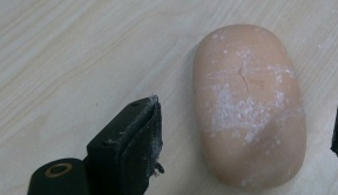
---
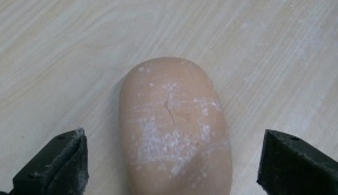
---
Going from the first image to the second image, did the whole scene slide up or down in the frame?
down

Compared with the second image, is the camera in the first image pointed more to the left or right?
left

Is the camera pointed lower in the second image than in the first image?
no

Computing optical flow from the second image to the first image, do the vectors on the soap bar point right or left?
right

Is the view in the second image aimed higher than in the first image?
yes

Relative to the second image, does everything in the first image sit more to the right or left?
right

